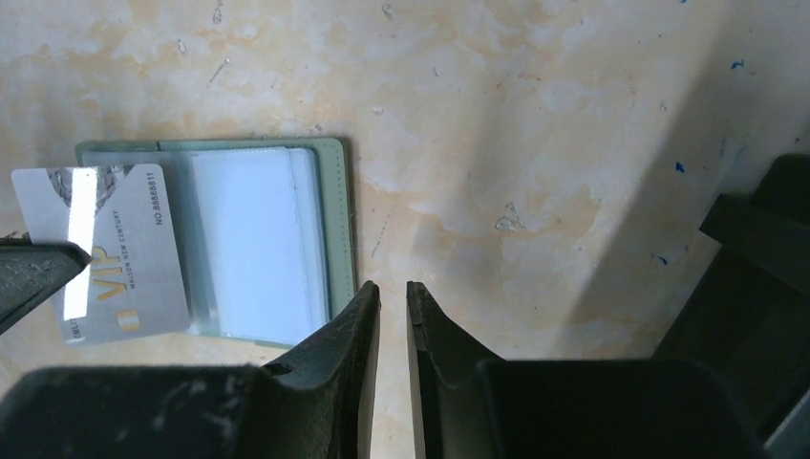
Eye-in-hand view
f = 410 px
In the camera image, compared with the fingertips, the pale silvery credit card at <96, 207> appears higher.
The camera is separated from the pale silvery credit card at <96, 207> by 18 centimetres.
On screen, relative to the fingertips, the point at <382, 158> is higher.
